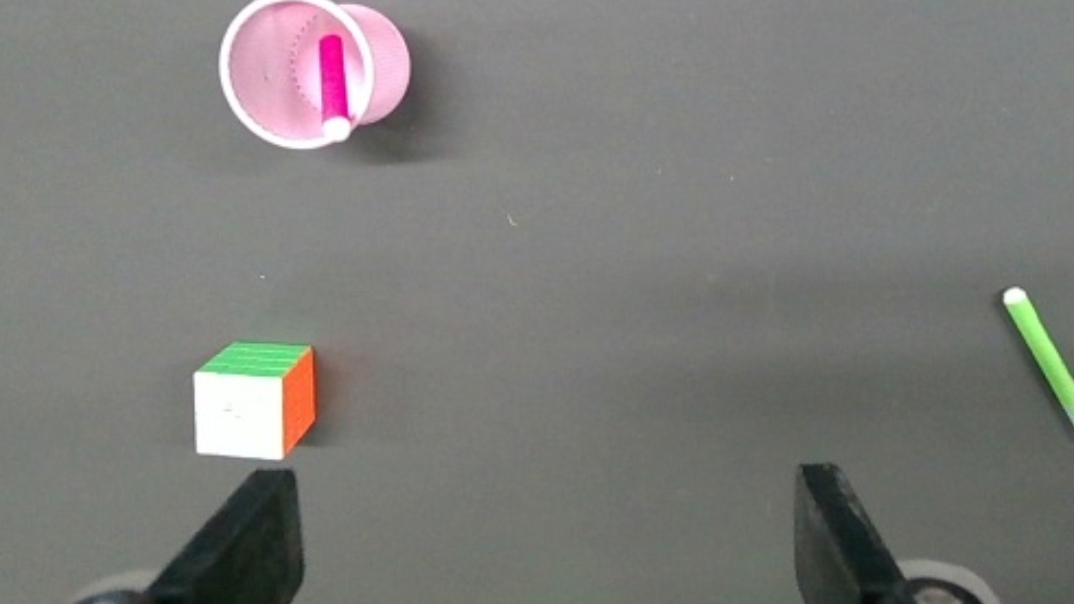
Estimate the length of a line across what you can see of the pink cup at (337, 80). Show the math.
Physical size ≈ 11.1 cm
Edges: (222, 51), (400, 96)
Size in the image = √((400 - 222)² + (96 - 51)²) = 184 px
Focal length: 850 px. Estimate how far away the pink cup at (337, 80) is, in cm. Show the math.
Depth = focal length · physical size / size in the image = 850 · 11.1 / 184 = 51.3 cm
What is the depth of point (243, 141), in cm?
59.4
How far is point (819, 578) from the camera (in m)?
0.134
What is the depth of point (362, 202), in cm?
60.0
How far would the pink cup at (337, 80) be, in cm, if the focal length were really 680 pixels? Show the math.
Depth = focal length · physical size / size in the image = 680 · 11.1 / 184 = 41.0 cm
